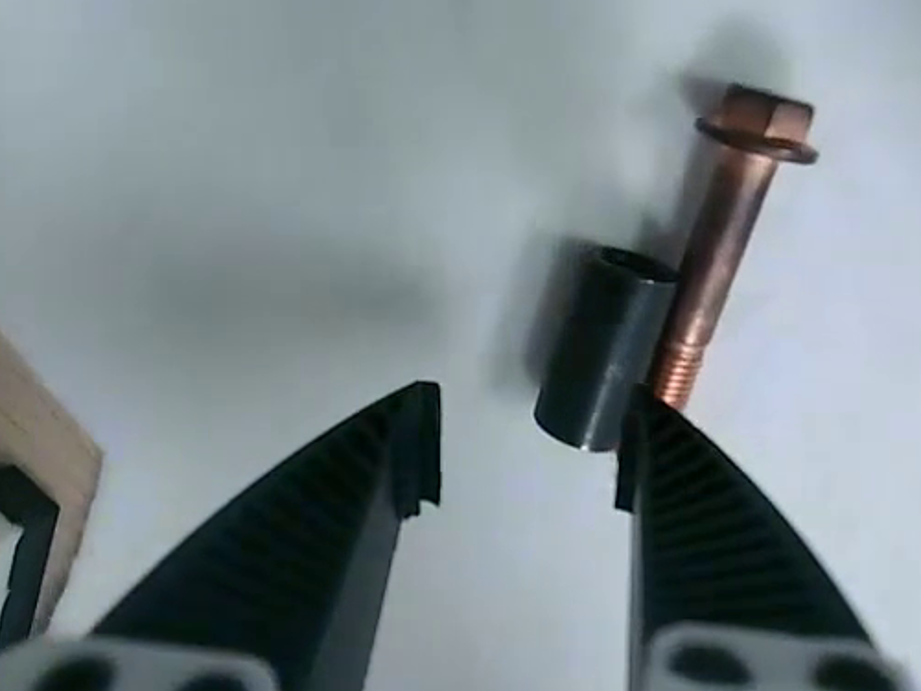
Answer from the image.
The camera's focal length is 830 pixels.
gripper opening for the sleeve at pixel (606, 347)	0.7 inches
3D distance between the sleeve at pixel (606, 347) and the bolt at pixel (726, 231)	1.1 inches
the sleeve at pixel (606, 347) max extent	1.4 inches
